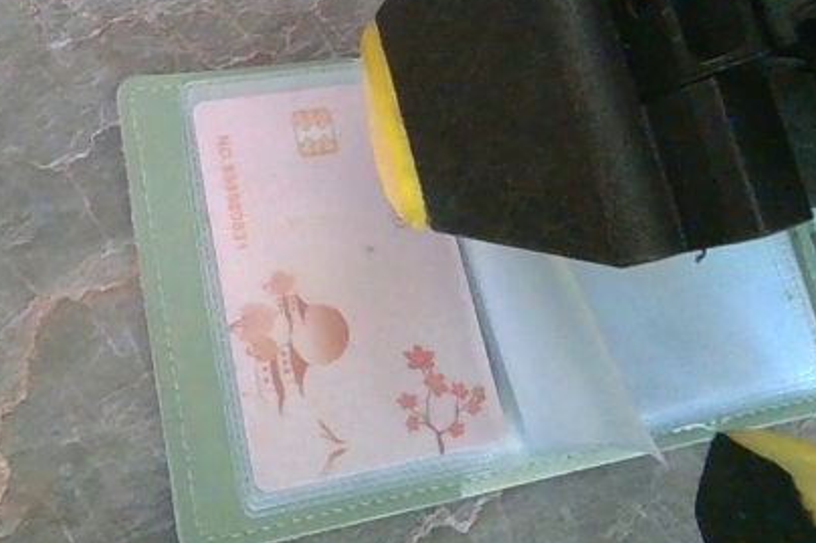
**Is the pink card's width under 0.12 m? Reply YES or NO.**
YES

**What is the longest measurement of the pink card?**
Around 0.086 m long.

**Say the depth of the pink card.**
Estimated at 0.168 m.

